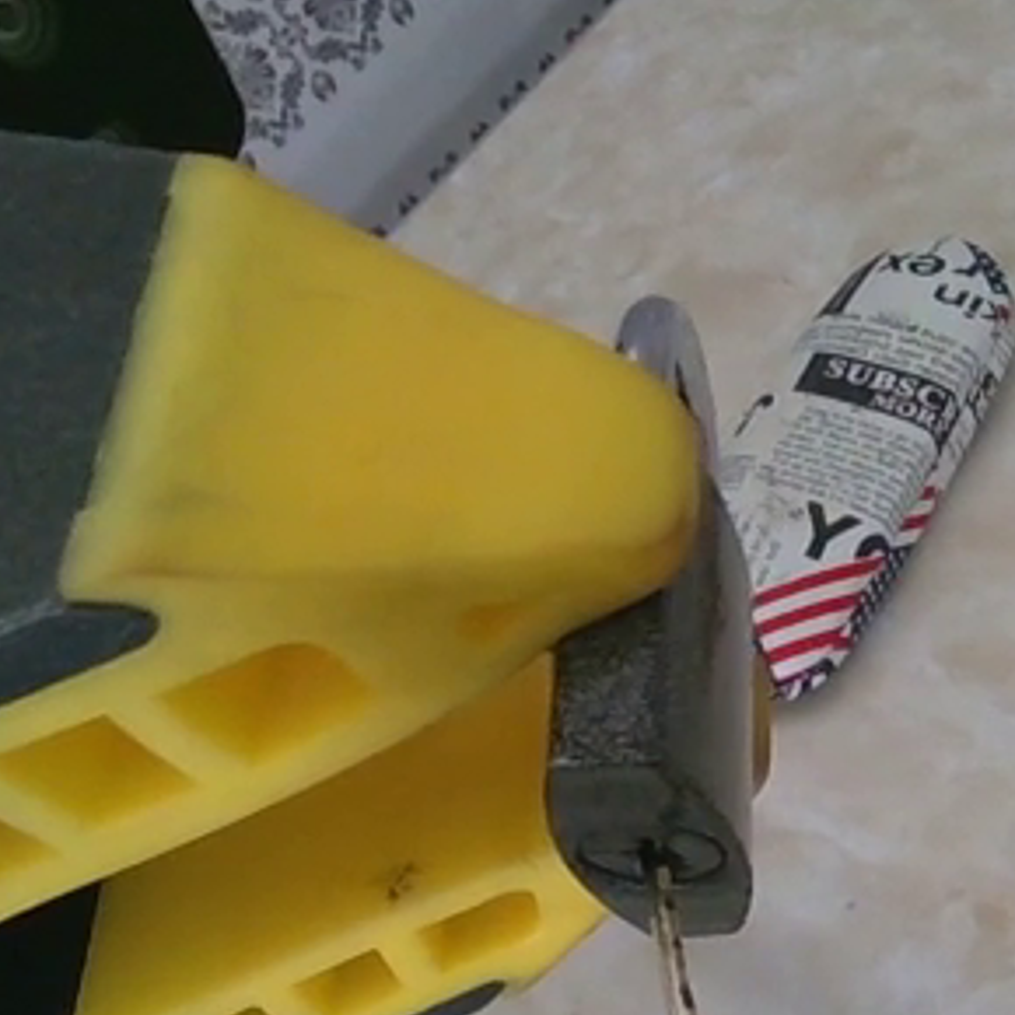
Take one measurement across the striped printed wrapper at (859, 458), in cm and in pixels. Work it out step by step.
True span ≈ 6.3 cm
Opposite edges: (756, 395), (935, 505)
Span in pixels = √((935 - 756)² + (505 - 395)²) = 210 px
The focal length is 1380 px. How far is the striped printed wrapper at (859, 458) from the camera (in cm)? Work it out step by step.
Distance = focal length · true span / span in pixels = 1380 · 6.3 / 210 = 41.4 cm
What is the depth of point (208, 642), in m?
0.079
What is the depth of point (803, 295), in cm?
49.2
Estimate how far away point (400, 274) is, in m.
0.091
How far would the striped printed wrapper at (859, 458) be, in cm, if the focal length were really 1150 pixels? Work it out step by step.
Distance = focal length · true span / span in pixels = 1150 · 6.3 / 210 = 34.5 cm
